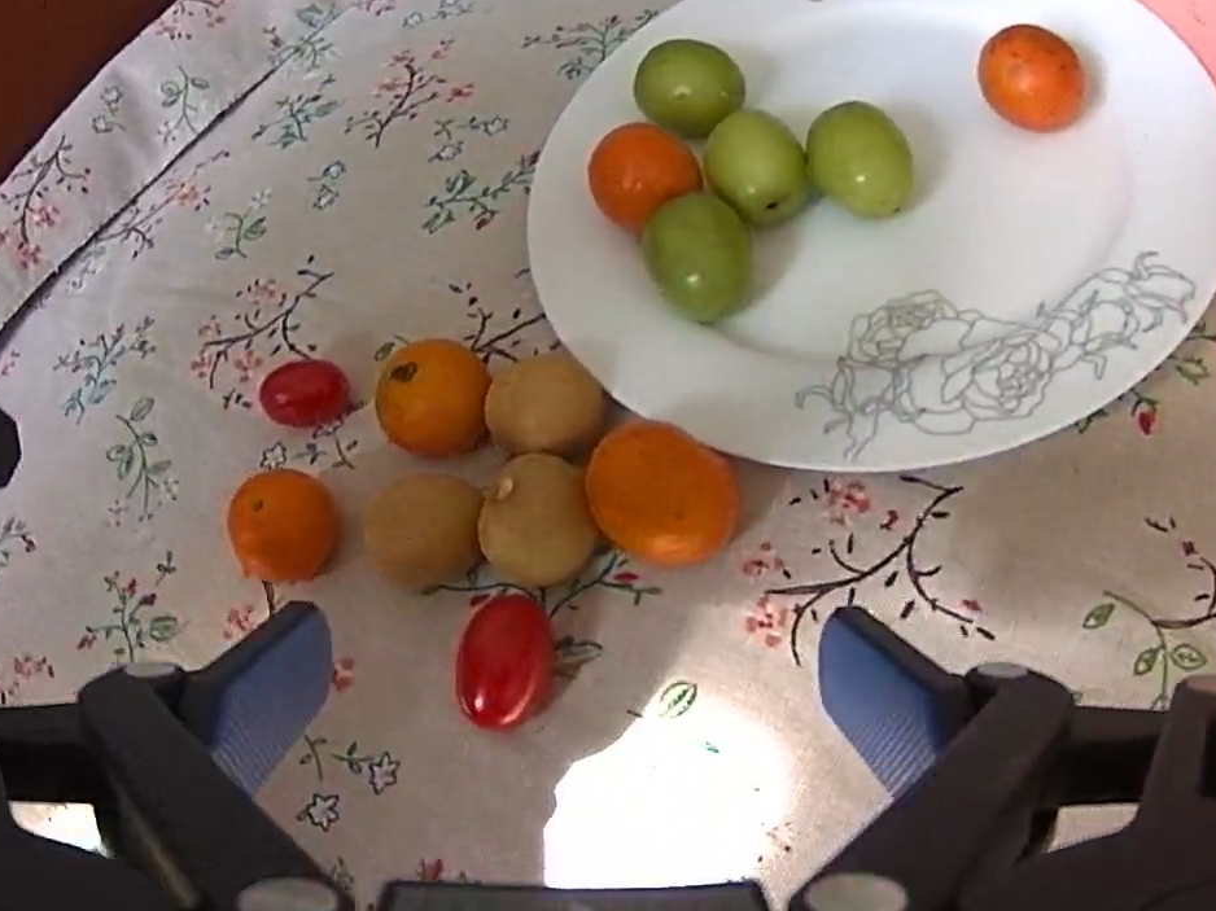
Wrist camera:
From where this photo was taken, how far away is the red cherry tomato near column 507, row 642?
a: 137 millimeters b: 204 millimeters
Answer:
b
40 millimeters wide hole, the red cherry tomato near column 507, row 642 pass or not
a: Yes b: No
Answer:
a
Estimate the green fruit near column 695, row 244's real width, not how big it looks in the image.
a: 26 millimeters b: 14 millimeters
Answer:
a
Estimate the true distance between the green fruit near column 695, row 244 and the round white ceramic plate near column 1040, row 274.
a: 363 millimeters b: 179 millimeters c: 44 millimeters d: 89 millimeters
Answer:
d
